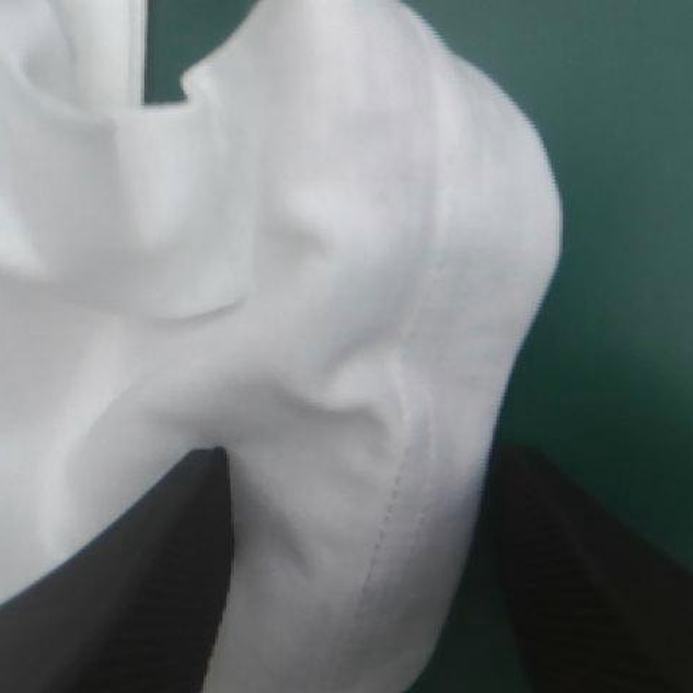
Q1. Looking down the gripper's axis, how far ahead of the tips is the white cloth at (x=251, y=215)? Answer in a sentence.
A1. Measured along the approach axis, the fingertips are short of the white cloth at (x=251, y=215) by 0.014 metres.

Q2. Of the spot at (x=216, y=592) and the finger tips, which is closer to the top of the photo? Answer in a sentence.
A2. The finger tips are nearer the top of the photo than the spot at (x=216, y=592).

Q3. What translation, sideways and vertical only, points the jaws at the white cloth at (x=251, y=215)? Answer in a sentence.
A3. To point right at the white cloth at (x=251, y=215), I need to shift 0.018 metres left and 0.047 metres up.

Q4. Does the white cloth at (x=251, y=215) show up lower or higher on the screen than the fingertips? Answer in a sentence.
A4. The white cloth at (x=251, y=215) is higher in the photo.

